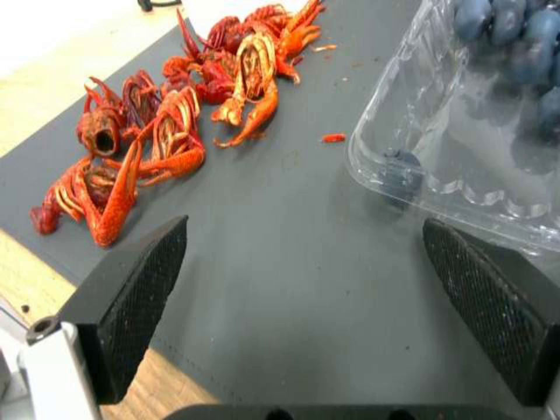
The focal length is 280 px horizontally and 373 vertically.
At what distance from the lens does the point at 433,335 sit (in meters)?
0.103

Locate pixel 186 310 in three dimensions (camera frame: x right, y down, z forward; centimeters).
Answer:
(-4.5, 3.5, 13.4)

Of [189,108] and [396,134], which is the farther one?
[189,108]

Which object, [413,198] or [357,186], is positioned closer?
[413,198]

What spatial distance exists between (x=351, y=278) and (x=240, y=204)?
7.6 cm

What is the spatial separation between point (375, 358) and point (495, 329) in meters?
0.038

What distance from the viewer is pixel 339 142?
0.181 m

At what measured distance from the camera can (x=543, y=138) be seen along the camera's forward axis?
0.473ft

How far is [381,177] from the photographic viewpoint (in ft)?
0.435

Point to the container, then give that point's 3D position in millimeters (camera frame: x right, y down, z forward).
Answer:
(466, 128), at (106, -35, 162)

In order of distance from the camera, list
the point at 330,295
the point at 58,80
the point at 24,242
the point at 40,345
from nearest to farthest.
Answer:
the point at 40,345, the point at 330,295, the point at 24,242, the point at 58,80

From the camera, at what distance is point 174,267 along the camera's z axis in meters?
0.109

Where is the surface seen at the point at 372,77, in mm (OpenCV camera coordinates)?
(71, -77, 220)

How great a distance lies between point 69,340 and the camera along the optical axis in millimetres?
64

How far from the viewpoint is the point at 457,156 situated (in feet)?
0.495

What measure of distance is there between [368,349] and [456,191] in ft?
0.232

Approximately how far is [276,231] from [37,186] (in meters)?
0.229

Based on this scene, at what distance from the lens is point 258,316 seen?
12.4 centimetres
